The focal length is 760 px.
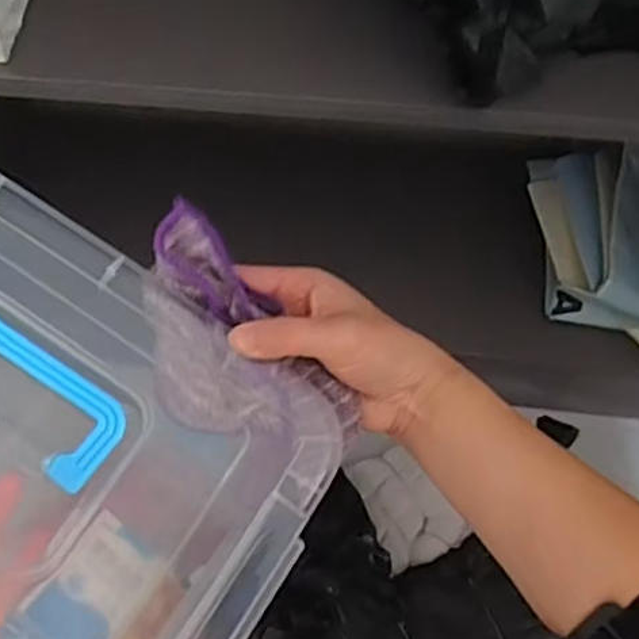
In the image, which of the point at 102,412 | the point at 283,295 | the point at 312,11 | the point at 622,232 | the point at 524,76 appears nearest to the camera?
the point at 102,412

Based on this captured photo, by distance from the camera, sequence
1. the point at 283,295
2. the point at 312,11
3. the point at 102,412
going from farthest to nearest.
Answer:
1. the point at 312,11
2. the point at 283,295
3. the point at 102,412

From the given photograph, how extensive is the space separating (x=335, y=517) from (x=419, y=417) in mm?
283

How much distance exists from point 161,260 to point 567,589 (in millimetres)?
260

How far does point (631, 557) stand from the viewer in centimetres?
36.1

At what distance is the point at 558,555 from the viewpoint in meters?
0.370

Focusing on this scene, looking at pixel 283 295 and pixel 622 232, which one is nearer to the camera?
pixel 283 295

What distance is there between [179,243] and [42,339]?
9.0 cm

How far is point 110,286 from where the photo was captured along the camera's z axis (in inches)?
15.89

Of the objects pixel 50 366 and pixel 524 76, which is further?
pixel 524 76

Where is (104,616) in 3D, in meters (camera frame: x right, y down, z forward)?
(-0.194, 0.269, 0.646)

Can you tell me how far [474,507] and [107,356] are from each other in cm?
21.0

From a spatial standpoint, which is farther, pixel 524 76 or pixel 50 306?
pixel 524 76

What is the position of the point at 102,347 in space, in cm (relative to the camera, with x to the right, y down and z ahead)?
(-11.7, 1.5, 39.6)

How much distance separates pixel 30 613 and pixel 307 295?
42.8cm

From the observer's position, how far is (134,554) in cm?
66.7

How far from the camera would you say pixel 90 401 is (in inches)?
15.07

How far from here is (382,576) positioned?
2.196 ft

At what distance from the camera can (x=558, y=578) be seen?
0.370 metres

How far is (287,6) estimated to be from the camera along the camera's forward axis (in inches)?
25.55

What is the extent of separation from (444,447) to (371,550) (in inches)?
12.13

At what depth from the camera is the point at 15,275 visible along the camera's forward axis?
397 mm

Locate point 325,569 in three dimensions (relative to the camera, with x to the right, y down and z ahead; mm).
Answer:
(5, 213, 630)
